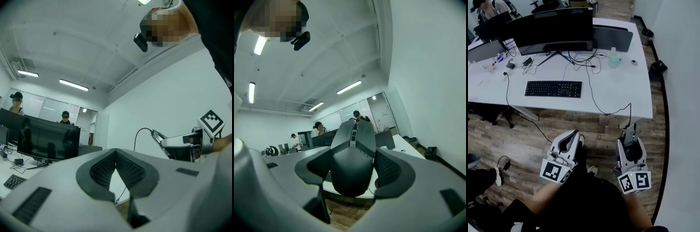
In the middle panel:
Who's closer to the camera, pixel (397,107) or pixel (362,113)?
Pixel (397,107)
Who's closer to the camera, pixel (403,127) or pixel (413,93)?
Pixel (413,93)
Who's closer to the camera, pixel (319,106) or pixel (347,94)?
Pixel (347,94)
How far is pixel (332,124) from where the picture was taken (meters)?
3.90 m
So how far is pixel (319,106) from pixel (403,127) (meters)?
4.84 m
